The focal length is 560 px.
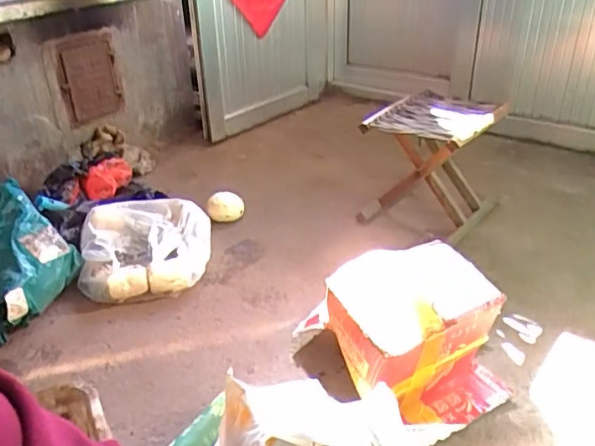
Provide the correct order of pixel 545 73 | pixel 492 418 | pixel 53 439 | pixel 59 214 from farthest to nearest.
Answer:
pixel 545 73, pixel 59 214, pixel 492 418, pixel 53 439

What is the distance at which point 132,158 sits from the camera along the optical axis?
6.406 ft

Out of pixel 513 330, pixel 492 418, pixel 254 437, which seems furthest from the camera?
pixel 513 330

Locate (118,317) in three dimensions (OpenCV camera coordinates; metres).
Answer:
(-0.390, 0.206, 1.229)

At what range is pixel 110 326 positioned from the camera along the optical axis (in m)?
1.209

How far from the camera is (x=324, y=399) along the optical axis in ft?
2.235

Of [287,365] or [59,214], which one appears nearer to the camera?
[287,365]

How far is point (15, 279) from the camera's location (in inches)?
46.34

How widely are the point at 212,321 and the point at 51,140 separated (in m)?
0.972

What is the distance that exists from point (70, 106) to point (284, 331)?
114.3 cm

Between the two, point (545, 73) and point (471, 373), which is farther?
point (545, 73)

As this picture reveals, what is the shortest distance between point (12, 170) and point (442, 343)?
4.673ft

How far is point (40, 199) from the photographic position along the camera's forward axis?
4.783 feet

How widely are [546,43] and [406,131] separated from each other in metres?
0.601

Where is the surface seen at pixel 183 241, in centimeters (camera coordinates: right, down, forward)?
(-28.4, 4.7, 140.2)

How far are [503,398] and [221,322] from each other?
567 millimetres

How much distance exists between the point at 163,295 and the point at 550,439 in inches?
32.41

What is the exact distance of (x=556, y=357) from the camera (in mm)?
1091

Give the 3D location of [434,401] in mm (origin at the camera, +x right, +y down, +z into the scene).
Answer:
(238, 311, 982)

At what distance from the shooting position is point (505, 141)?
6.685 ft

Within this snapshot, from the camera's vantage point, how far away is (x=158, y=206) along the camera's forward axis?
151.0cm

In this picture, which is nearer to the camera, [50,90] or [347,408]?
[347,408]

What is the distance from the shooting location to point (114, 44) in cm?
195.2
